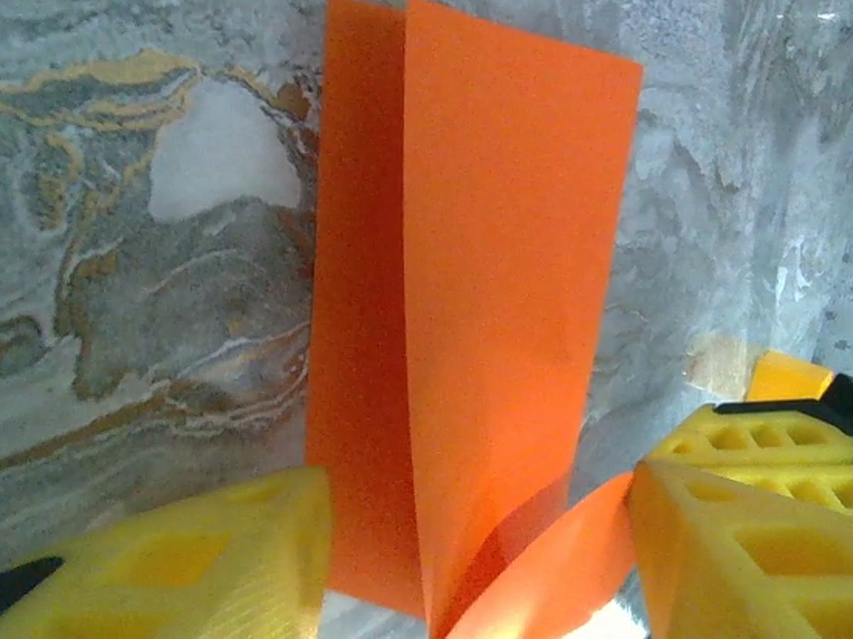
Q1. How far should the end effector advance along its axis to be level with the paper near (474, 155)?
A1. Something like 35 mm.

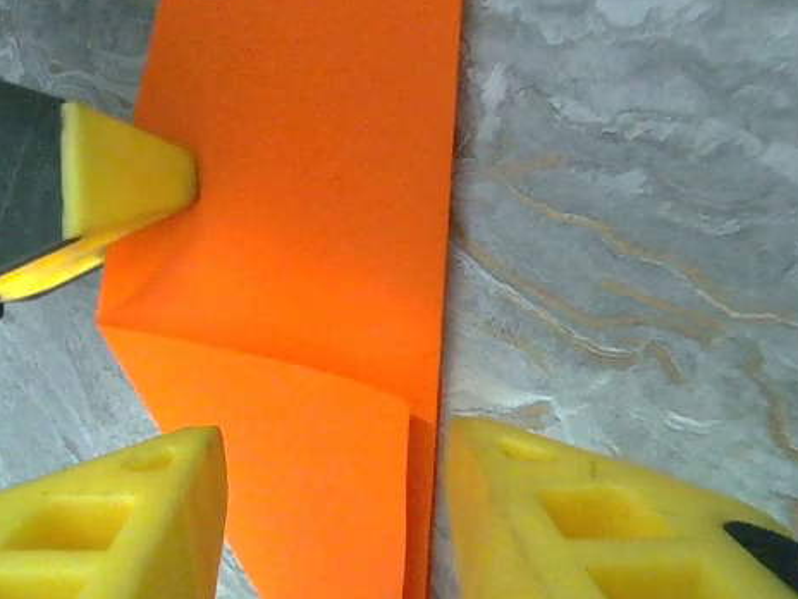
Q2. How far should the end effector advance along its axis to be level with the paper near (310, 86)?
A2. Something like 104 mm.

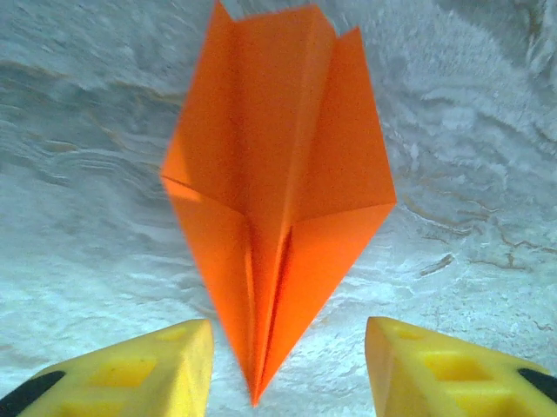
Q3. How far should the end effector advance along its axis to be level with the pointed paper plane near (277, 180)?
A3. Something like 83 mm.

